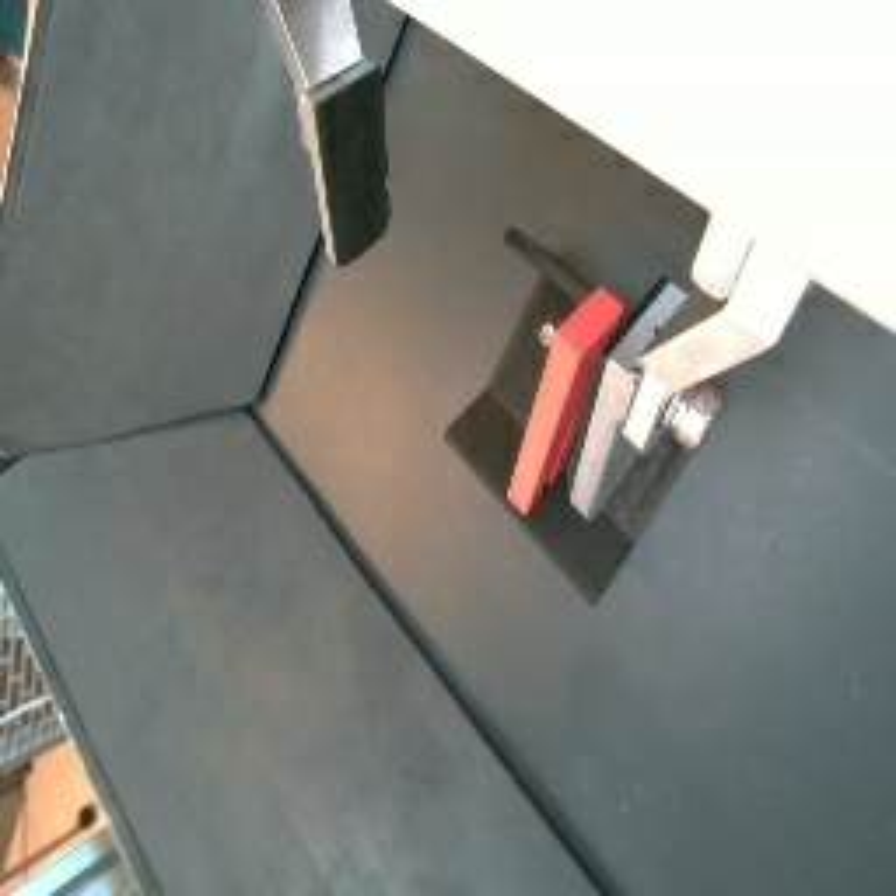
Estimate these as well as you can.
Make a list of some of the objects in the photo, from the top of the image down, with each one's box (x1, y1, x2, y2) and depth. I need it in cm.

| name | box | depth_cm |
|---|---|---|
| gray metal plate | [0, 0, 318, 455] | 41.0 |
| gray metal plate | [262, 32, 896, 896] | 31.1 |
| black plastic holder | [444, 231, 690, 602] | 34.9 |
| red rectangular block | [508, 287, 623, 514] | 26.7 |
| gray metal plate | [0, 413, 592, 896] | 38.3 |

